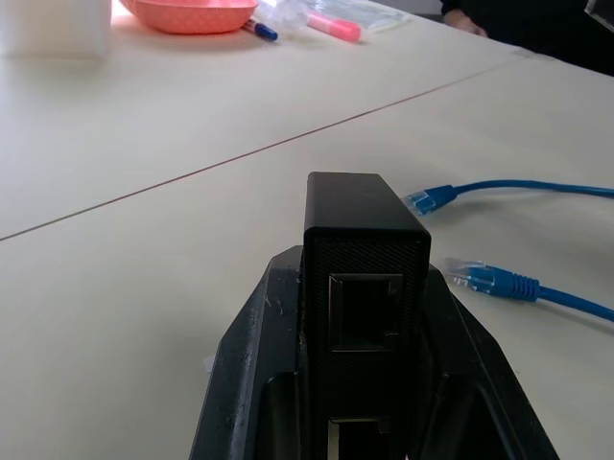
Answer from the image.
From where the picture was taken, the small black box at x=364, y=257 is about 6.3cm away.
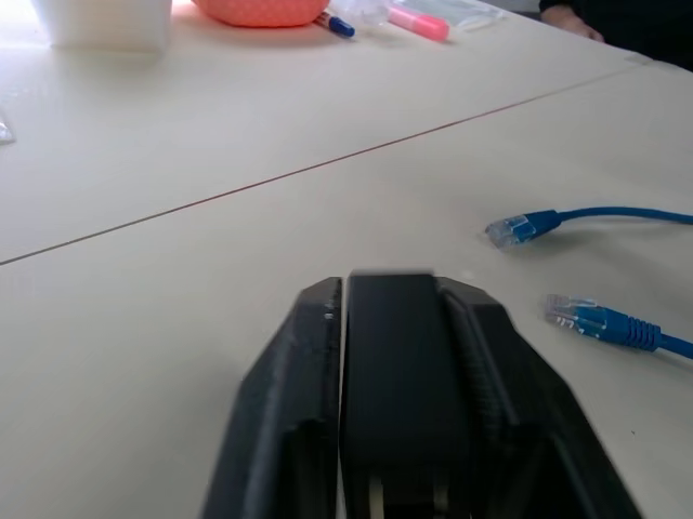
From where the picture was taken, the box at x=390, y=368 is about 6.7cm away.
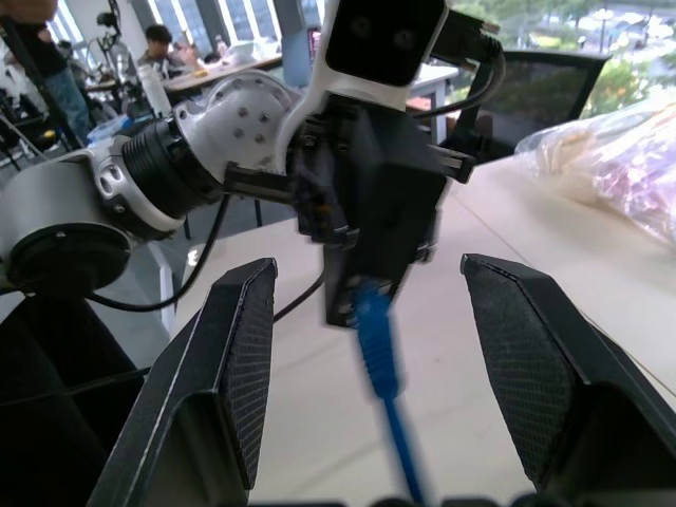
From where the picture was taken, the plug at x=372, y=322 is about 10.1cm away.
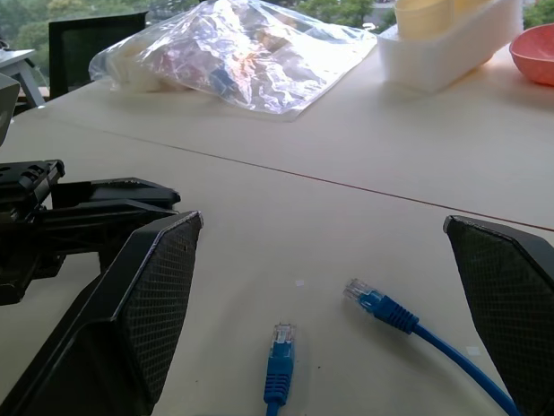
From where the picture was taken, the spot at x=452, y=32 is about 36.5cm away.
